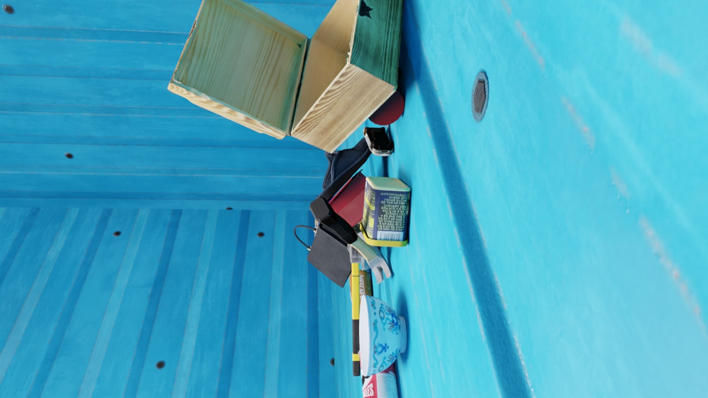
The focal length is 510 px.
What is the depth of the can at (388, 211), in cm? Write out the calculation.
Edges: (386, 177), (386, 246)
Physical span ~ 12.9 cm
Apparent span = 246 - 177 = 69 px
Distance from the camera = focal length * physical span / apparent span = 510 * 12.9 / 69 = 95.3 cm
